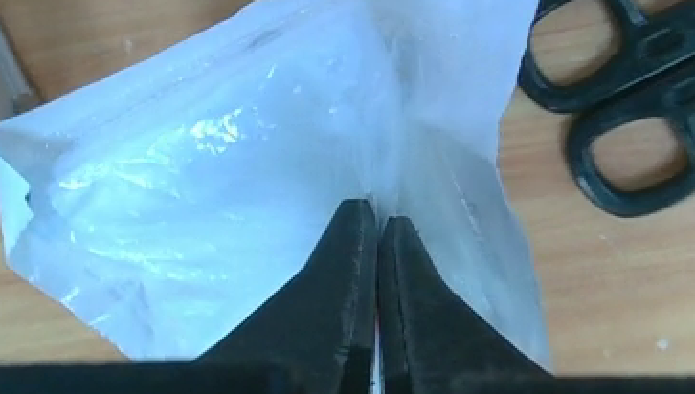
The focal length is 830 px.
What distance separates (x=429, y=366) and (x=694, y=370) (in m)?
0.168

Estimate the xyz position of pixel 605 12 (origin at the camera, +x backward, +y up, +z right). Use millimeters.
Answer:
(-188, 43, 61)

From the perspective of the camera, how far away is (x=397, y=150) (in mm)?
155

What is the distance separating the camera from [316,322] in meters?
0.093

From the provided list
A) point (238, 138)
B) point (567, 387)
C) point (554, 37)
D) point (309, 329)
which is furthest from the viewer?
point (554, 37)

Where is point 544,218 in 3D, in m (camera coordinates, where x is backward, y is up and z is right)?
(-0.213, -0.005, 0.051)

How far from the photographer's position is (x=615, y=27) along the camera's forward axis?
0.621 ft

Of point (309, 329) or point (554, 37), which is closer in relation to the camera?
point (309, 329)

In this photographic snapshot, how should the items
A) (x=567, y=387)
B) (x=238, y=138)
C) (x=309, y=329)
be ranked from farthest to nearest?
(x=238, y=138), (x=309, y=329), (x=567, y=387)

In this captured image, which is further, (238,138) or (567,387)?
(238,138)

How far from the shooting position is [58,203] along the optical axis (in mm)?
162

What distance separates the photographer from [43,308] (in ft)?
0.821

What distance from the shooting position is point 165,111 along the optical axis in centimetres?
15.8

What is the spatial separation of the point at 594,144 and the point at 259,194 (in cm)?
8.9

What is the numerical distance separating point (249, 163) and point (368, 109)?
25 mm

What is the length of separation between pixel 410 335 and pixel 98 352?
0.186 metres

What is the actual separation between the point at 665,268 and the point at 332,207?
101mm

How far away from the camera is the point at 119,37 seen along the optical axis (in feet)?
0.697

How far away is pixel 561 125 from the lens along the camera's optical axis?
20.2 centimetres

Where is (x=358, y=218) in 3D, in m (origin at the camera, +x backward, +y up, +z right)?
(-0.138, -0.003, 0.002)

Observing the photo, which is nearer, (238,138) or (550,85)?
(238,138)

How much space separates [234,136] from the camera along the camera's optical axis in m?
0.158

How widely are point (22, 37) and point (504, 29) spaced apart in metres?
0.132
